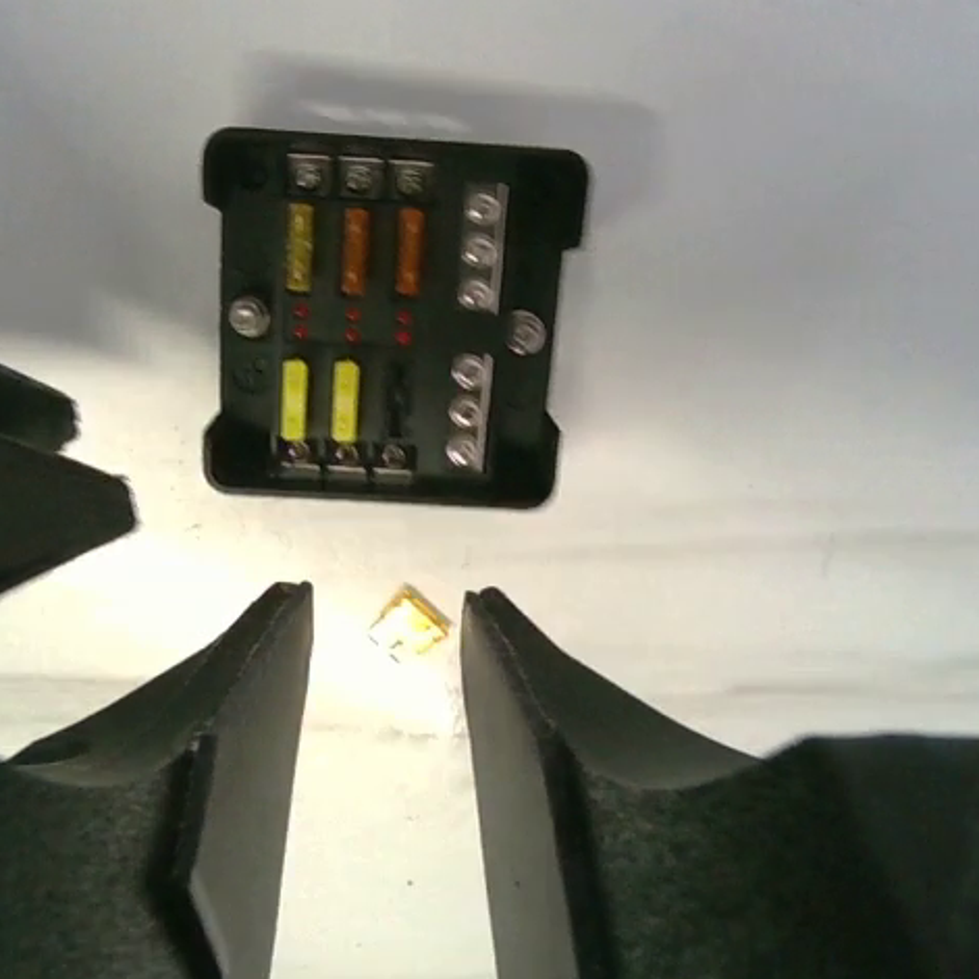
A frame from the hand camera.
Query: If the loose yellow fuse were set centered on the fuse box seen at (391,312), would some of the fuse box seen at (391,312) still show around it when seen from above?
Result: yes
Query: Would someone be mistaken to describe the loose yellow fuse as bigger than the fuse box seen at (391,312)?
Result: yes
